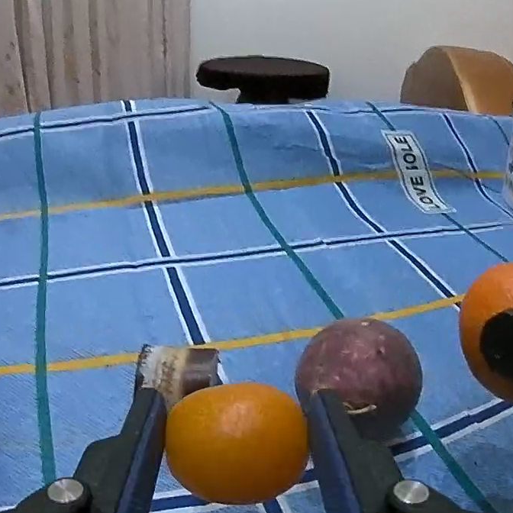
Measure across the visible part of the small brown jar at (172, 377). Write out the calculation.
Actual size ~ 3.0 cm
Edges: (138, 377), (219, 377)
Size in pixels = 219 - 138 = 81 px
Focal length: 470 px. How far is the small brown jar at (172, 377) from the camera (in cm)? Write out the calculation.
Depth = focal length * actual size / size in pixels = 470 * 3.0 / 81 = 17.4 cm
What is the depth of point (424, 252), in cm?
30.4
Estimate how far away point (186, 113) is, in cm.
36.5
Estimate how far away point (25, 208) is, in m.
0.33
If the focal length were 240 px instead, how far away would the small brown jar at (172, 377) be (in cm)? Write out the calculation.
Depth = focal length * actual size / size in pixels = 240 * 3.0 / 81 = 8.9 cm
